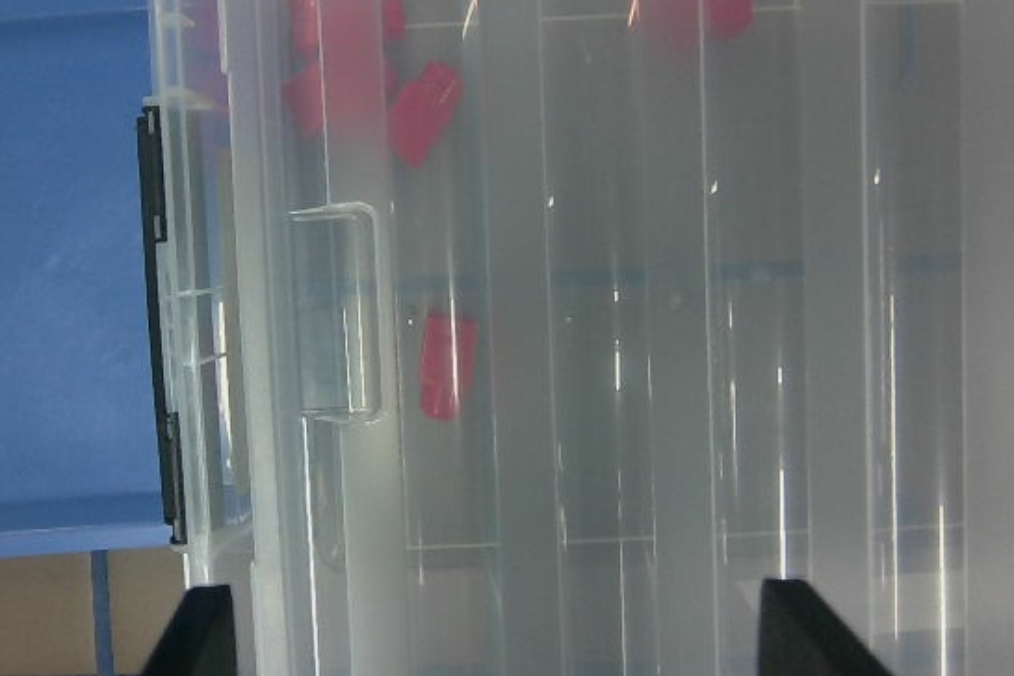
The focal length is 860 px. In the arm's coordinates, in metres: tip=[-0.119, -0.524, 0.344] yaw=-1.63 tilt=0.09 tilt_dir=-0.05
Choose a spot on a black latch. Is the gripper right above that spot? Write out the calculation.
Black latch: pixel (160, 324)
Going straight down, the gripper lands at: (452, 375)
Error right in the image ≈ -0.113 m
Error up in the image ≈ 0.043 m
Image right, in the arm's axes = (cos(yaw), sin(yaw)) = (cos(-1.63), sin(-1.63)) = (-0.059, -0.998)
Image up, in the arm's axes = (-sin(yaw), cos(yaw)) = (0.998, -0.059)
Move = error right · image right + error up · image up = -0.113 · (-0.059, -0.998) + 0.043 · (0.998, -0.059) = (0.050, 0.110) m
Goal = tip + move = (-0.119, -0.524) + (0.050, 0.110) = (-0.069, -0.414) m
Length of the move = √(0.050² + 0.110²) = 0.121 m
Lined up (within 0.02 m)? 0.121 ≥ 0.02, so no
